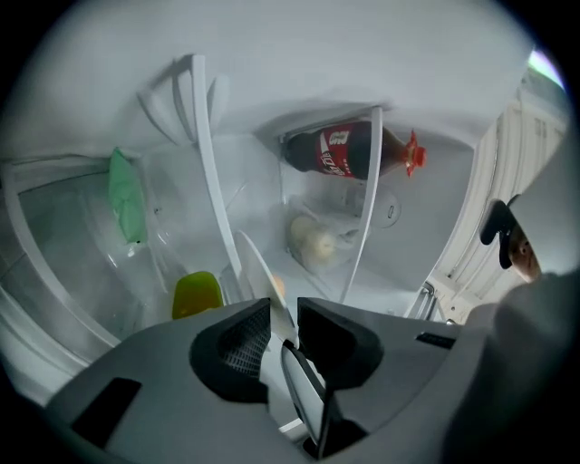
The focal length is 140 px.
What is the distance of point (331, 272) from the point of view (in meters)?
0.399

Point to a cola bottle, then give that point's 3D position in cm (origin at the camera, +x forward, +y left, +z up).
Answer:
(349, 151), at (18.8, -9.5, 12.6)

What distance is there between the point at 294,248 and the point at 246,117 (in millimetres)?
366

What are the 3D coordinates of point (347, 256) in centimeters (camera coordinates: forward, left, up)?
(38.4, -17.3, -7.3)

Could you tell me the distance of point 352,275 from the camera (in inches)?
9.68

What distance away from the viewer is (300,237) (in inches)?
15.75

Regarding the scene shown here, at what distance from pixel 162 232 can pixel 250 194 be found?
0.248 m

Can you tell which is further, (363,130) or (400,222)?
(400,222)

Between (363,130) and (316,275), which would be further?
(316,275)

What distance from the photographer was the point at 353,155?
186 millimetres

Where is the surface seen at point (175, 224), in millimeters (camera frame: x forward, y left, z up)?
(277, 277, 18)

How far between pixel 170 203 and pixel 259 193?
0.230 metres

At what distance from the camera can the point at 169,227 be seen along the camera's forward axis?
272mm

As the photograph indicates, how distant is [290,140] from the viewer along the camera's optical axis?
31.6 cm

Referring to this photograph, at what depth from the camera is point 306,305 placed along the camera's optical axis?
0.089 metres

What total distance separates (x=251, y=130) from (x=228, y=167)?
0.104 metres

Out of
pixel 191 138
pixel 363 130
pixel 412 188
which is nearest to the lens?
pixel 363 130

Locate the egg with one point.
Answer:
[279,288]

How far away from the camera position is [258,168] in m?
0.344

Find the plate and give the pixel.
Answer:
(252, 269)
